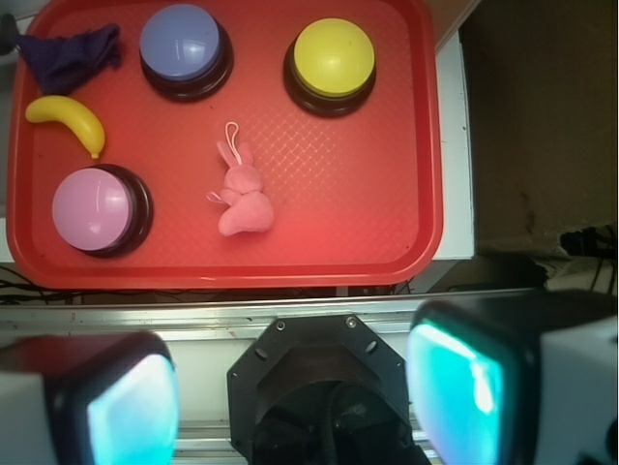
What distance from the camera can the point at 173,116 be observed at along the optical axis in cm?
29.9

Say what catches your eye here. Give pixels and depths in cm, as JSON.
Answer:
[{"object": "pink button", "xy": [97, 209], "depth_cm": 25.9}, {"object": "red tray", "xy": [387, 223], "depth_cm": 29.9}, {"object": "yellow dome button", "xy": [332, 65], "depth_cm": 26.7}, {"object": "yellow banana", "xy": [69, 120], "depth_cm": 28.1}, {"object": "blue-purple dome button", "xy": [184, 47], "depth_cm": 27.1}, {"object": "dark blue cloth", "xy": [71, 53], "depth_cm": 28.1}]

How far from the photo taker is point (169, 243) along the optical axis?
0.293 meters

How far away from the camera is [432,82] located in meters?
0.295

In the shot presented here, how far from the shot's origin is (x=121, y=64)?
301 mm

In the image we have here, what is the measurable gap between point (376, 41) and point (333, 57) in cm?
7.6

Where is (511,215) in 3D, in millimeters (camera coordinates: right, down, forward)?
(215, -21, 305)

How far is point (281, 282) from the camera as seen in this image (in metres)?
0.283

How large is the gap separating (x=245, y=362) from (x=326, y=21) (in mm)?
300

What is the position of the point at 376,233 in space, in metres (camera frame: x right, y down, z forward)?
(0.077, -0.003, 0.298)

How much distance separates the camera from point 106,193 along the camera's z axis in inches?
10.26

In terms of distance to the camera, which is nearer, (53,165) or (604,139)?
(604,139)

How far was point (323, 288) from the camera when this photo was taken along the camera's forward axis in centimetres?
29.3

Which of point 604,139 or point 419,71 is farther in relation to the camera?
point 419,71

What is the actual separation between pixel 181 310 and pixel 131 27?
0.285 m

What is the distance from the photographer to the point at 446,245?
301 mm

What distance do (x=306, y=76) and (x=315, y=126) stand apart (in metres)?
0.046
